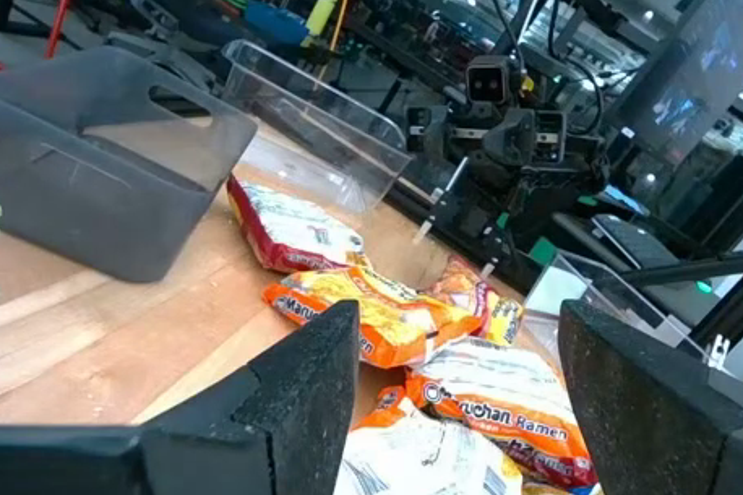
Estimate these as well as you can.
Left or right of the gripper: the packets seen at (372,307)?
Answer: Left.
How far ahead along the tool axis is the packets seen at (372,307) from the TCP in m?
Answer: 0.242 meters.
